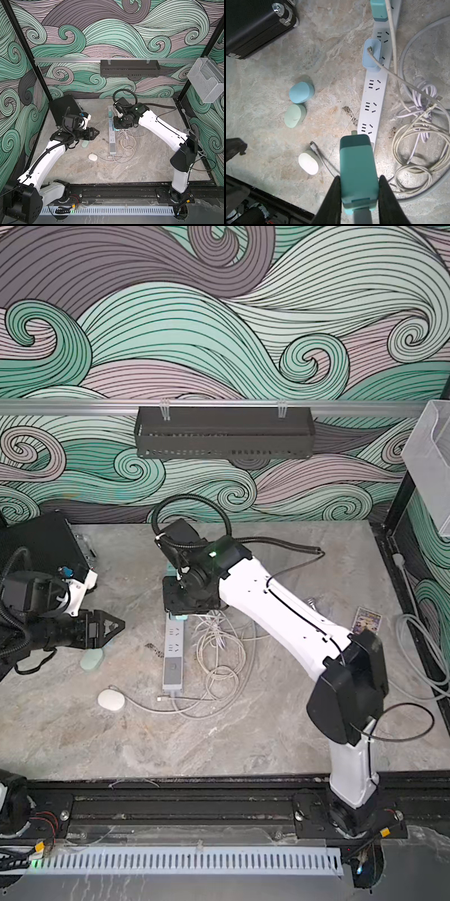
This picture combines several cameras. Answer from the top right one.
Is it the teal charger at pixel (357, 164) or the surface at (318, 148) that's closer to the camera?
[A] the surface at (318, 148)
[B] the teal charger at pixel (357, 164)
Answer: [B] the teal charger at pixel (357, 164)
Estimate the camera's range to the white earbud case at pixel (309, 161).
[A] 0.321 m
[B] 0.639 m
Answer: [A] 0.321 m
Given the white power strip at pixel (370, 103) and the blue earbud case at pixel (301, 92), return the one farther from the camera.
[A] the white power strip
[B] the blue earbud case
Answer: [B] the blue earbud case
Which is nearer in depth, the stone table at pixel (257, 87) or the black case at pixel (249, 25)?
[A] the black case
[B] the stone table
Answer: [A] the black case
